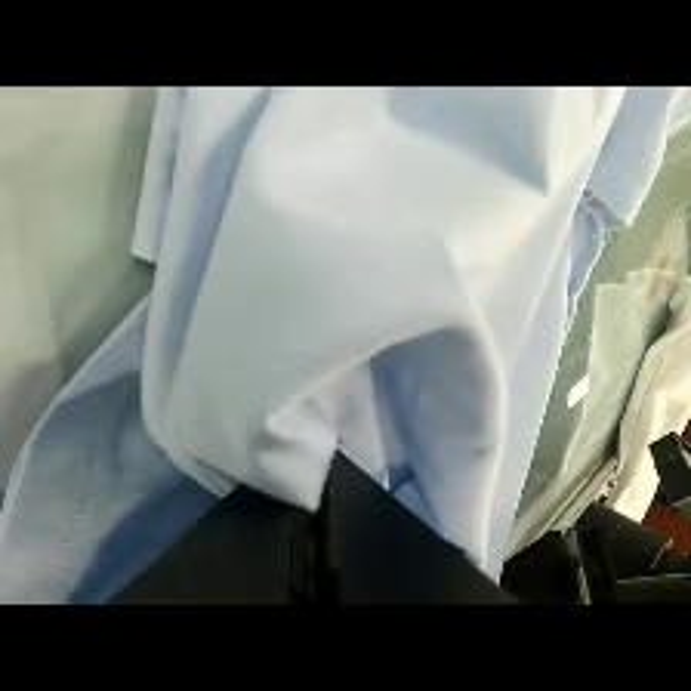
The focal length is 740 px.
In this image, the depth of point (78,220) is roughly 16.8 centimetres.
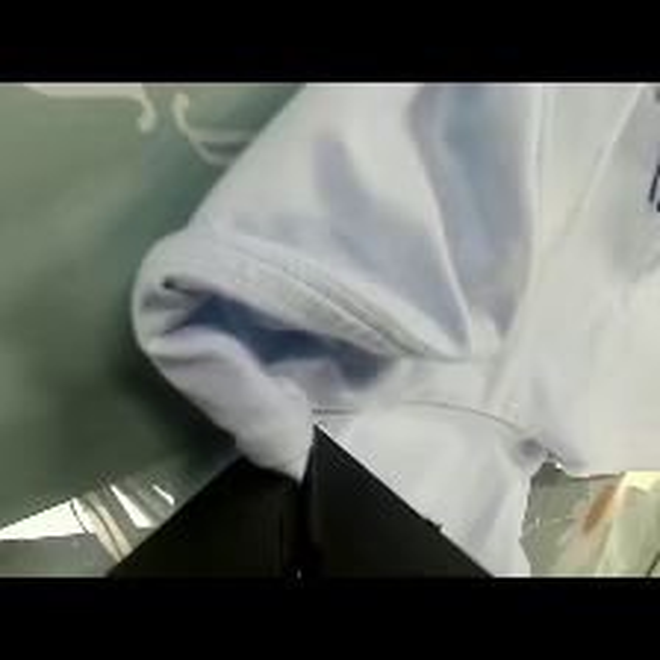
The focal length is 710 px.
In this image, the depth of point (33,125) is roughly 11.0 centimetres.
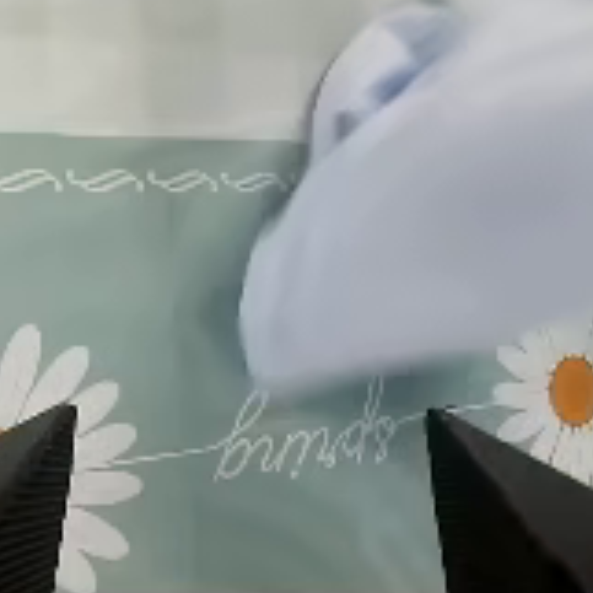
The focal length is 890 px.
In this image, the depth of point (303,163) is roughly 41.4 centimetres.
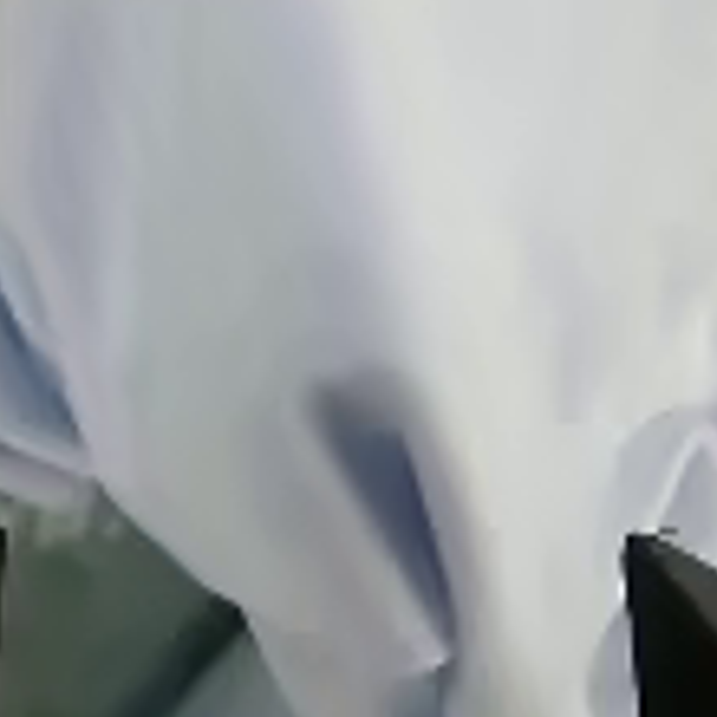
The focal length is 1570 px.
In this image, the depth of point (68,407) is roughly 28.5 centimetres.
